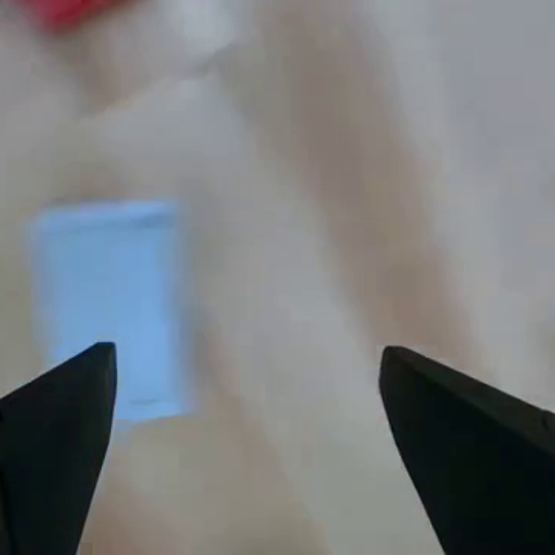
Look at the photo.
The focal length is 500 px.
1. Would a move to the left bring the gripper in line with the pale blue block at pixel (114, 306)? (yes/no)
yes
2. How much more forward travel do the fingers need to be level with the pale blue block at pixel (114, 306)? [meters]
around 0.024 m
